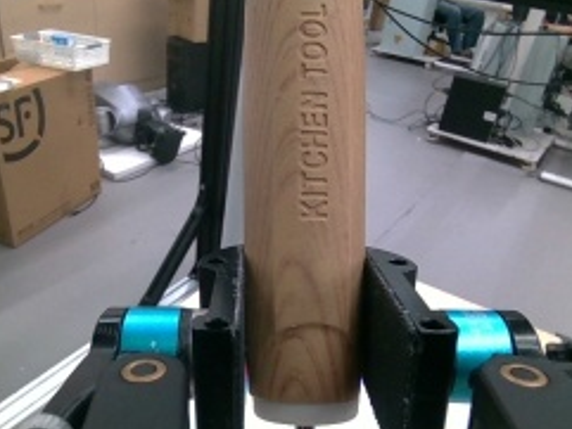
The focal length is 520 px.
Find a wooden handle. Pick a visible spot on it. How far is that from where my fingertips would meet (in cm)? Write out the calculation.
Where the fingertips would meet: pixel (298, 302), depth: about 11.4 cm
Wooden handle: pixel (304, 48), depth: about 9.3 cm
Ahead = object depth - fingertip depth = 9.3 - 11.4 = -2.1 cm
Right of the fingertips: about 0.0 cm
Down from the fingertips: about -4.7 cm
Straight-line distance = sqrt(ahead^2 + right^2 + down^2) = sqrt((-2.1)^2 + 0.0^2 + (-4.7)^2) = 5.1 cm
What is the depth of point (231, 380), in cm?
8.0
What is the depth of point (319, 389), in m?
0.099
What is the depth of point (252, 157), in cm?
10.1
